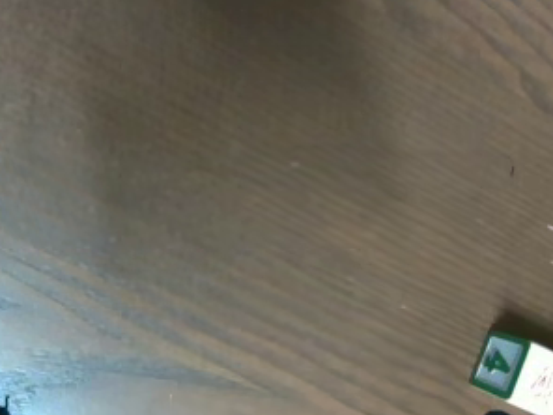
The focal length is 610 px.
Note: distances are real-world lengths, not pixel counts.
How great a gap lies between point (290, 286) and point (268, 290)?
1.1cm

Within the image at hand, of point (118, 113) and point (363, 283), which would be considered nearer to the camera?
point (118, 113)

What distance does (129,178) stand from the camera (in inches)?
9.81

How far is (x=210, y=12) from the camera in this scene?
26.0cm

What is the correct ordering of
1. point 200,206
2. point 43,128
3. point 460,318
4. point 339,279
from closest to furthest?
point 43,128 < point 200,206 < point 339,279 < point 460,318

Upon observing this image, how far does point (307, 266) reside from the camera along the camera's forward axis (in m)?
0.275

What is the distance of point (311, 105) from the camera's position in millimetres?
276

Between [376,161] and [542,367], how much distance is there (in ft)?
0.397

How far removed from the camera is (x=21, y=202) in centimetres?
23.5

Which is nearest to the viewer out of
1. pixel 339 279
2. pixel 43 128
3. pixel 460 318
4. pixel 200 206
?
pixel 43 128

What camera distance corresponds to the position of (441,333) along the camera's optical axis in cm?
29.8

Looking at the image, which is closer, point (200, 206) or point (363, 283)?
point (200, 206)

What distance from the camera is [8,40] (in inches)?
9.21

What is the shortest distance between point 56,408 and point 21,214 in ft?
0.263

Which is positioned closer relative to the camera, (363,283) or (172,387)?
(172,387)

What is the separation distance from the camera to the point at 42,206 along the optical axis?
23.8cm

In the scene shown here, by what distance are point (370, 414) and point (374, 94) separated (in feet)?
0.491

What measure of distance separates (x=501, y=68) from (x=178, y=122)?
0.542 ft

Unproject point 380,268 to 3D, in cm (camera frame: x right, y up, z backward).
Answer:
(4.8, -2.9, -28.7)

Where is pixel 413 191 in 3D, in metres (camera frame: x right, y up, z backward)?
(0.065, 0.007, -0.293)

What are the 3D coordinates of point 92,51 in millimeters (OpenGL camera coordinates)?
(-75, 63, -244)

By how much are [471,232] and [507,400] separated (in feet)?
0.264

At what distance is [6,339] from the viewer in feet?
0.765
